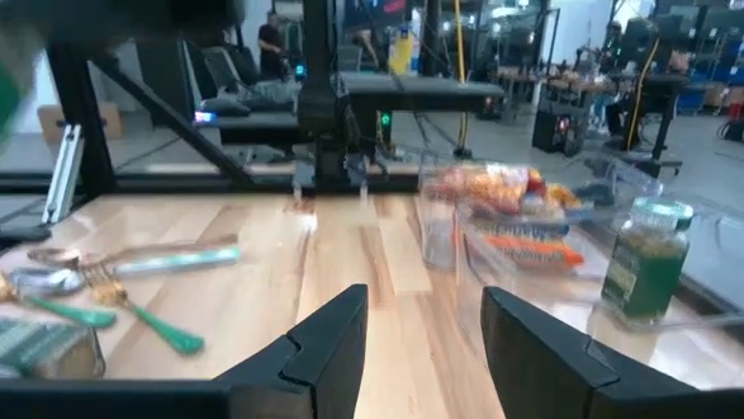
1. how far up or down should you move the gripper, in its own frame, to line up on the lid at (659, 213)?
4.3 centimeters down
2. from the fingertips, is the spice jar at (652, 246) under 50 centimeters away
yes
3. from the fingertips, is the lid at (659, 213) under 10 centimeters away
no
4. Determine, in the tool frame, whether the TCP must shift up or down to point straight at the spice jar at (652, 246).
down
